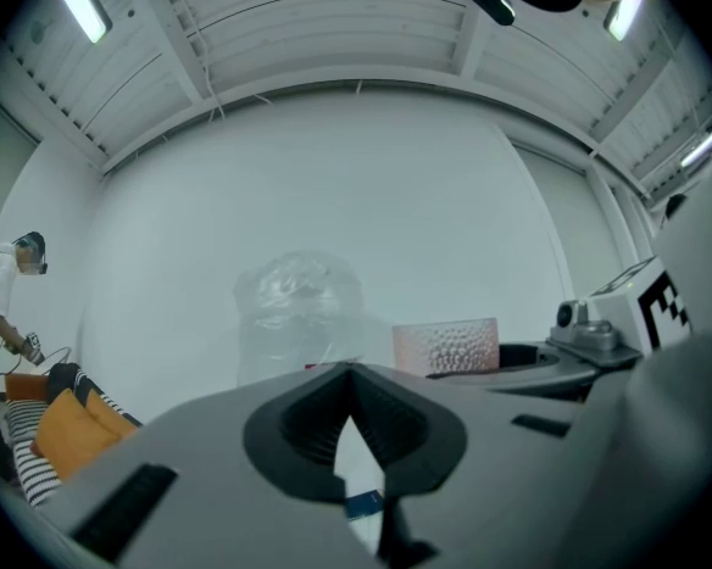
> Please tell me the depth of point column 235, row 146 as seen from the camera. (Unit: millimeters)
roughly 813 millimeters
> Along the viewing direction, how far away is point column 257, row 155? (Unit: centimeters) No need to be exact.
roughly 78 centimeters
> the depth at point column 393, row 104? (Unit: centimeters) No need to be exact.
roughly 87 centimeters
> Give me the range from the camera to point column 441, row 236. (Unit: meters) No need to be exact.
roughly 0.64 meters
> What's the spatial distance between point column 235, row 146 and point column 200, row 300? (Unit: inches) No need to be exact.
roughly 37 inches
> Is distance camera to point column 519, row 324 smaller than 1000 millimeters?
yes
